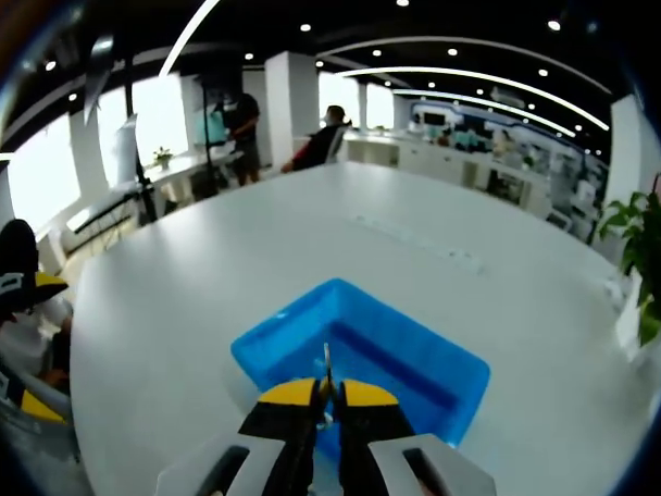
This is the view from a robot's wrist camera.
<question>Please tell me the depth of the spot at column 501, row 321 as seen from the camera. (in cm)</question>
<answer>roughly 22.5 cm</answer>
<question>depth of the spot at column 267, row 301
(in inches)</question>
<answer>roughly 10.7 in</answer>
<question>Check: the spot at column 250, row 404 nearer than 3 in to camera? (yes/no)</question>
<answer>no</answer>
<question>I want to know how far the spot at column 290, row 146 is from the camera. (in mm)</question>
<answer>roughly 3064 mm</answer>
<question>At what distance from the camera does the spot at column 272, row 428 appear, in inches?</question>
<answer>roughly 2.2 in</answer>
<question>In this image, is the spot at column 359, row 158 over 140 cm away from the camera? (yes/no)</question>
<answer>yes</answer>
